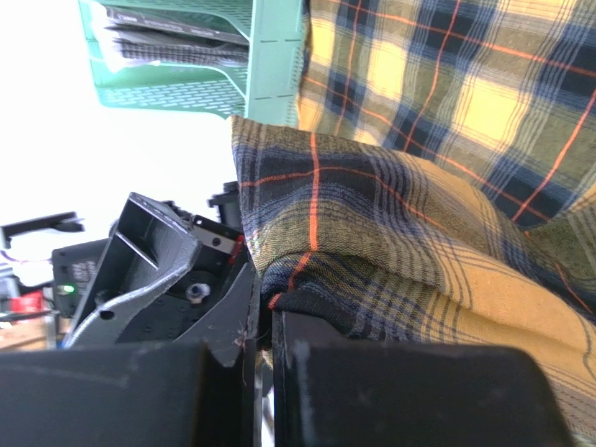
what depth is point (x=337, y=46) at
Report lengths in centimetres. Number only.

50.2

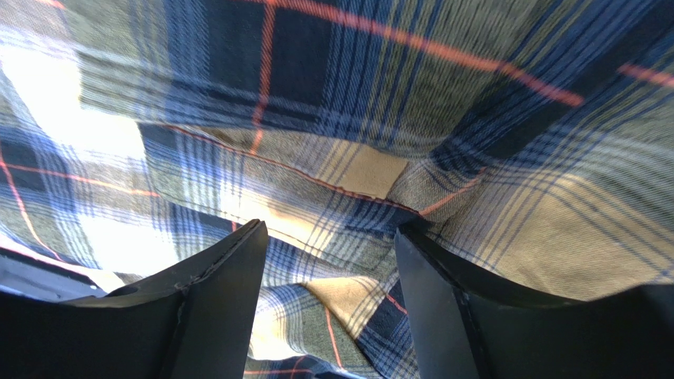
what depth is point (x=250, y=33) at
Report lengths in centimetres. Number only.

10.0

